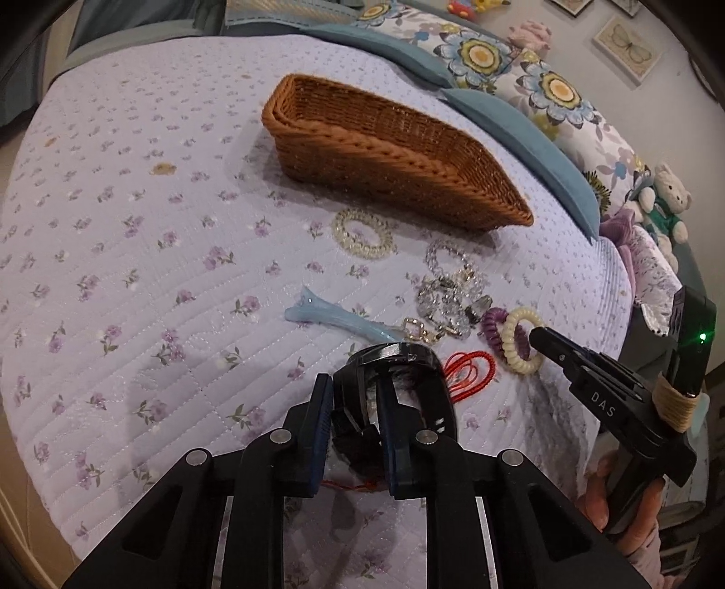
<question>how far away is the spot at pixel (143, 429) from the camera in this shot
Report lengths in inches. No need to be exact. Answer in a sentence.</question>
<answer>I'd estimate 4 inches.</answer>
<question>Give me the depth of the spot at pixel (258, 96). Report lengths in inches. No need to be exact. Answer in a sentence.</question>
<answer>It's 12 inches away.</answer>
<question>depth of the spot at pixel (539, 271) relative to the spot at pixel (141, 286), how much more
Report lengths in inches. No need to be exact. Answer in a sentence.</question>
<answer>The spot at pixel (539, 271) sits 8 inches further back.</answer>
